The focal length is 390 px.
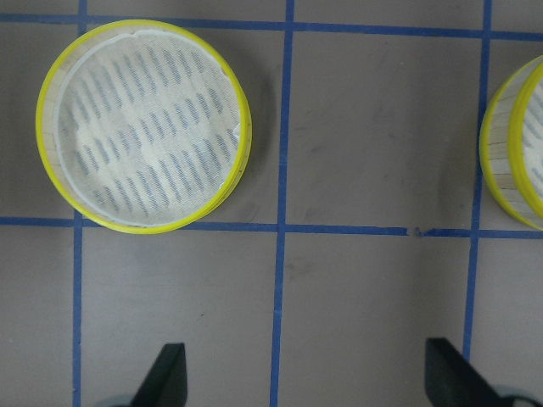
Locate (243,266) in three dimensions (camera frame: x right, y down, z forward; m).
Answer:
(-0.040, 0.080, 0.478)

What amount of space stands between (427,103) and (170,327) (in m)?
0.414

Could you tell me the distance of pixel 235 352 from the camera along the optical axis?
0.484 m

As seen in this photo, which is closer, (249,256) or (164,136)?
(164,136)

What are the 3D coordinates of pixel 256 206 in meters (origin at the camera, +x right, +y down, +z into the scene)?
(-0.024, 0.007, 0.474)

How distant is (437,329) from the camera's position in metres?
0.488

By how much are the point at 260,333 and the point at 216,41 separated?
35.5 centimetres

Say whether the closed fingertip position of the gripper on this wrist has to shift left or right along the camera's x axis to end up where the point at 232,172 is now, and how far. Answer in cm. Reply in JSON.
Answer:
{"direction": "left", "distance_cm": 5.7}

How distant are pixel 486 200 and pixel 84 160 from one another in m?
0.477

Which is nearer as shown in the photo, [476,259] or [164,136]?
[164,136]

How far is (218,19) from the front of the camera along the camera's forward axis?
0.460 metres

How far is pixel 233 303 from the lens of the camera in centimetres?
48.1

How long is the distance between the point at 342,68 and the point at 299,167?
12.8 centimetres

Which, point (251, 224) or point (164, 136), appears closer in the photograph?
point (164, 136)

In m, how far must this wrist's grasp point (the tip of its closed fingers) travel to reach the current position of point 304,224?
0.319

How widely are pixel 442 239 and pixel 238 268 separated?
252 millimetres

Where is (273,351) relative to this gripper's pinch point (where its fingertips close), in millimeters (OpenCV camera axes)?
(-15, 127, 326)

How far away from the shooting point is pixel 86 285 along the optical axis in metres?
0.475

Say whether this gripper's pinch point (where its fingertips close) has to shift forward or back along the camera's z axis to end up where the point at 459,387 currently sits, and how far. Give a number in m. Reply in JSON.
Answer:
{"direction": "back", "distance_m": 0.041}

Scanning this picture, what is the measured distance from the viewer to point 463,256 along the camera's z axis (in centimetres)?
48.4

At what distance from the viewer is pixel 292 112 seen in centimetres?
46.8

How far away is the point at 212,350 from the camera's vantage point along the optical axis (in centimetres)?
48.4

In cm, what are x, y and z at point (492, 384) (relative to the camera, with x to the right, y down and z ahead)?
(27.3, 23.3, 49.4)

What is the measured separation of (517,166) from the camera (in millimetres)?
417

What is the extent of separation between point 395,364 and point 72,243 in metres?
0.424
